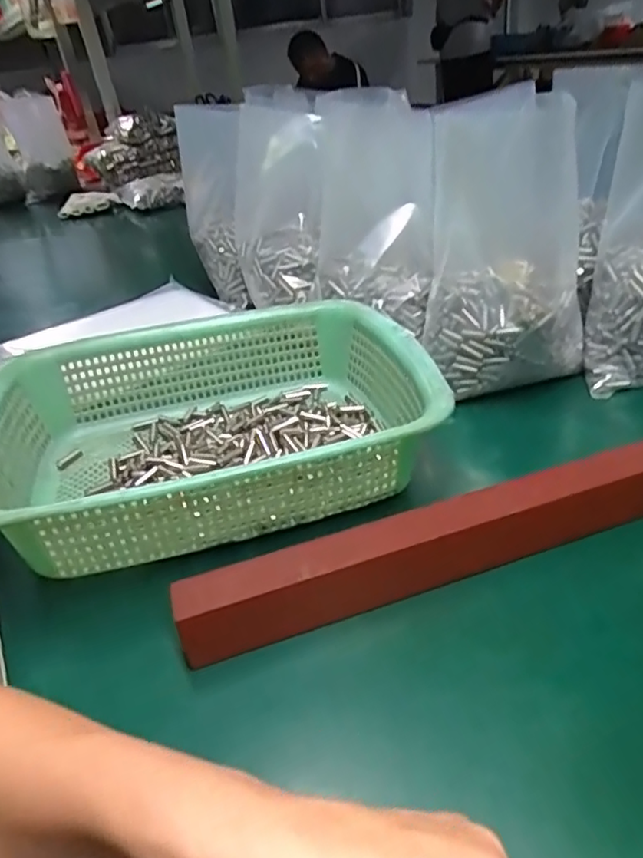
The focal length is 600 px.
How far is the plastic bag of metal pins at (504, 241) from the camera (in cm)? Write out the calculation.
Endpoints: (494, 92), (504, 389)
Real span ≈ 24.6 cm
Span in the image = √((504 − 494)² + (389 − 92)²) = 297 px
Depth = focal length × real span / span in the image = 600 × 24.6 / 297 = 49.7 cm
